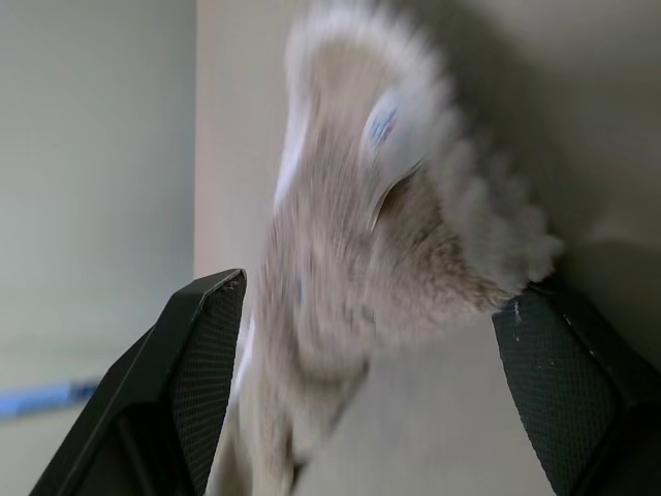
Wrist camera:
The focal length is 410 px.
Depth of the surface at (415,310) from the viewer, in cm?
The camera is 8.7 cm from the surface at (415,310).
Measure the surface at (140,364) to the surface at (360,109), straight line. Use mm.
That's roughly 80 mm.
